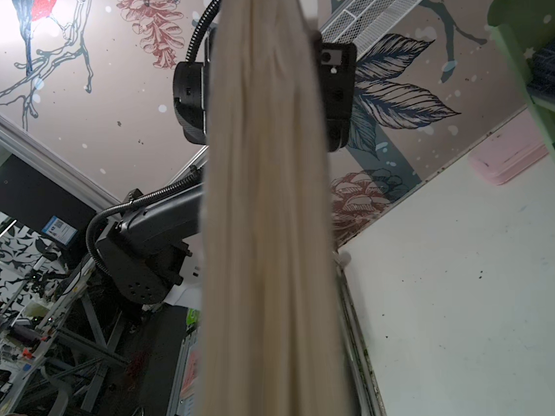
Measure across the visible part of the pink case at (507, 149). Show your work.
Physical size ≈ 8.5 cm
Edges: (495, 133), (523, 169)
Apparent size = sqrt((523 - 495)^2 + (169 - 133)^2) = 46 px
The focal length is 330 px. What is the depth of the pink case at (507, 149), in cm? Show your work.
Distance from the camera = focal length * physical size / apparent size = 330 * 8.5 / 46 = 61.0 cm
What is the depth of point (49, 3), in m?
0.581
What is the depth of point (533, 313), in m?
0.437
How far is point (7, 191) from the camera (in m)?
0.792
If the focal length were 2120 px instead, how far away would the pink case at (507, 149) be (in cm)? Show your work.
Distance from the camera = focal length * physical size / apparent size = 2120 * 8.5 / 46 = 391.7 cm
